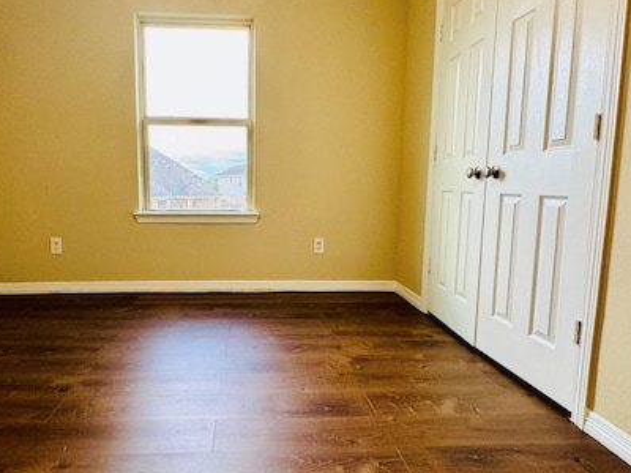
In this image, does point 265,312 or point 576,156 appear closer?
point 576,156

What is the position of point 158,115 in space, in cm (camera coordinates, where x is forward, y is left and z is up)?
(270, 115, 88)

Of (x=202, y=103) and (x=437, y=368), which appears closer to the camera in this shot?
(x=437, y=368)

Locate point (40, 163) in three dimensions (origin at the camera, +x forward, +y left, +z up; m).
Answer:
(2.54, 1.96, 0.52)

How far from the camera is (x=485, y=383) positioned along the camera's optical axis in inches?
69.8

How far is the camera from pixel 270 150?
284cm

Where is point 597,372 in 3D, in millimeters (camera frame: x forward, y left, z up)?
(1456, -923, -454)

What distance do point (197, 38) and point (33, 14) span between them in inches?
43.5

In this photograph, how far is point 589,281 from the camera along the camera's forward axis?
4.77ft

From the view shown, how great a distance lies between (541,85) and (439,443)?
4.51ft

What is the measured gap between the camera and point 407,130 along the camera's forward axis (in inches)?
115

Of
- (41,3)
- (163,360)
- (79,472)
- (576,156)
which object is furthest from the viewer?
(41,3)

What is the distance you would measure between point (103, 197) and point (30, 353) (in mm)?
1256

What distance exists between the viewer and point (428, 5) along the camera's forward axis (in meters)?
2.58

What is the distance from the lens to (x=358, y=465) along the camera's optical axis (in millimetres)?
1188

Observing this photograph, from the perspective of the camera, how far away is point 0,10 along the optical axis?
7.72ft

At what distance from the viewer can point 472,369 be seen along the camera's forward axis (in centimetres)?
190

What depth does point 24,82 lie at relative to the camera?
2.45 meters

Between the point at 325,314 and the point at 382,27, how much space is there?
2.07 metres

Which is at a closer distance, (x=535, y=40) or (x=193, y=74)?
(x=535, y=40)

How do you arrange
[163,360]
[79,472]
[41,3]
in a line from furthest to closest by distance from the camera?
1. [41,3]
2. [163,360]
3. [79,472]

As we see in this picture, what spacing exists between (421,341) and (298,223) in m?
1.23

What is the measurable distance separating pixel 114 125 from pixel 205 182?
754mm
